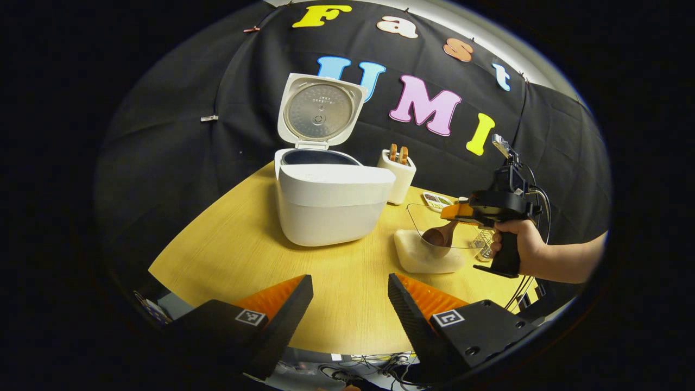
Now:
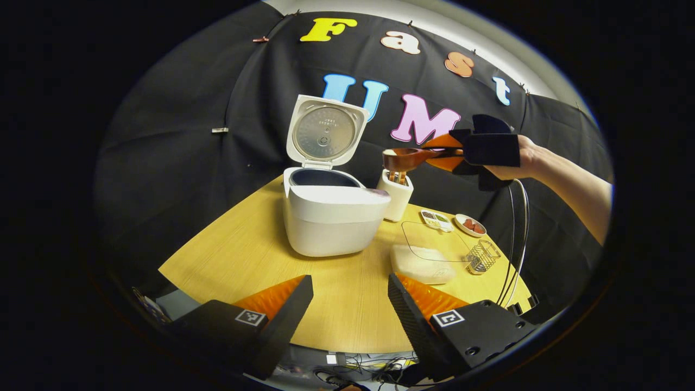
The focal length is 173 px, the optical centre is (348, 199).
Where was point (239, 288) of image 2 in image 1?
[231, 283]
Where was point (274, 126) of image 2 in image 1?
[266, 110]
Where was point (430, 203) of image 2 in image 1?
[432, 186]
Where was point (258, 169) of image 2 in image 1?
[250, 155]
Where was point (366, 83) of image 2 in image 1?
[362, 65]
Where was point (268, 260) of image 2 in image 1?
[260, 253]
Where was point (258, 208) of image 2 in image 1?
[249, 196]
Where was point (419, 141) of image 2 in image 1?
[419, 122]
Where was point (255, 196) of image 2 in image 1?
[246, 183]
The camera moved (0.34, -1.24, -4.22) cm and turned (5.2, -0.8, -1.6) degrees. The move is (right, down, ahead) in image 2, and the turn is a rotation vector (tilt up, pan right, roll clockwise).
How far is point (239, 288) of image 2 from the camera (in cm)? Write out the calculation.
Same point in image 1: (231, 283)
Lens distortion: too large to triangulate
Estimated depth: about 24.4 cm
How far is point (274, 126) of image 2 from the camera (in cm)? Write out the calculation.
Same point in image 1: (266, 110)
Lens distortion: too large to triangulate
Estimated depth: about 73.2 cm
